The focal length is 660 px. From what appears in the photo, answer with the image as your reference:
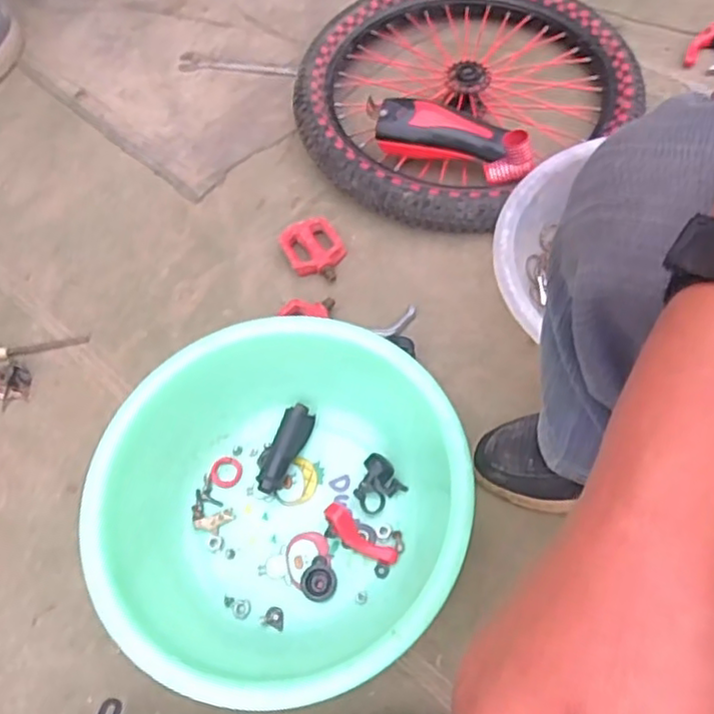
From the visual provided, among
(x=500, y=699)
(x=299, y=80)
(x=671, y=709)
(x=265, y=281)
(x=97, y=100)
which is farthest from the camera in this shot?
(x=97, y=100)

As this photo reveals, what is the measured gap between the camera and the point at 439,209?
0.841m

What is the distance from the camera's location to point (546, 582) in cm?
19.0

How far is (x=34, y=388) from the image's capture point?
0.816 m

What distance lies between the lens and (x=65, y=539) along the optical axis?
0.733 metres

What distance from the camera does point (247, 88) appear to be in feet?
3.517

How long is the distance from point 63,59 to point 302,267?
2.093 feet

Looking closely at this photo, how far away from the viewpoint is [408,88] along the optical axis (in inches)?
38.94

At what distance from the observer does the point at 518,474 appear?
26.77 inches

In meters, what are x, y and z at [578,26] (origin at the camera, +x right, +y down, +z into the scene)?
(0.335, -0.500, 0.989)

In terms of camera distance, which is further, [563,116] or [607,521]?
[563,116]

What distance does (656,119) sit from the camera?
0.915ft

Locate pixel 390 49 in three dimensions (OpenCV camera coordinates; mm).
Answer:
(52, -477, 1025)

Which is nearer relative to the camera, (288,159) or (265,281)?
(265,281)

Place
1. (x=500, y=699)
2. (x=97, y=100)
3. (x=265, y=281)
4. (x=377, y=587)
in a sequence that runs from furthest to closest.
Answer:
(x=97, y=100) → (x=265, y=281) → (x=377, y=587) → (x=500, y=699)

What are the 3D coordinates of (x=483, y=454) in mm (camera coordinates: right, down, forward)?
(137, 105, 716)

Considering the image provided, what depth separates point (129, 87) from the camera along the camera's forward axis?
1092mm

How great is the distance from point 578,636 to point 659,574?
0.027m

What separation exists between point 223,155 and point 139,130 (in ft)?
0.483

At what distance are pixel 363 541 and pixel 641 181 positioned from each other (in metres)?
0.499

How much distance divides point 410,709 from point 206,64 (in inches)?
38.82

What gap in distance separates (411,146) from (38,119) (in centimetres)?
61.2
